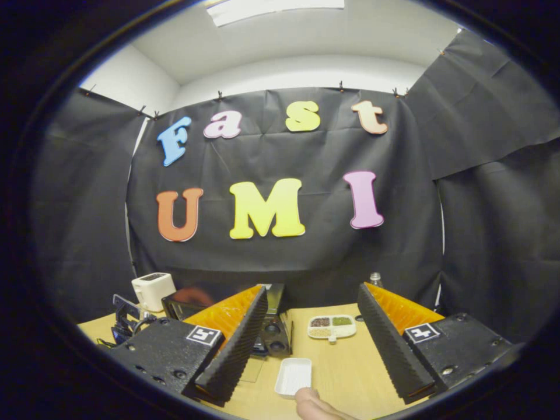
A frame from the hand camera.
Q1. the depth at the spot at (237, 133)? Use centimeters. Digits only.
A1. 93.7

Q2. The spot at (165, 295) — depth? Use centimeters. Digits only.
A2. 69.3

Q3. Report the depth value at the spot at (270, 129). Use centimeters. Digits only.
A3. 91.9

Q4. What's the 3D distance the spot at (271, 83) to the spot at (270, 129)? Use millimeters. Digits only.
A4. 644

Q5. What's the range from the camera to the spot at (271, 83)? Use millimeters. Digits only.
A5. 1133

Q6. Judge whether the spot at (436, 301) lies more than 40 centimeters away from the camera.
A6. Yes

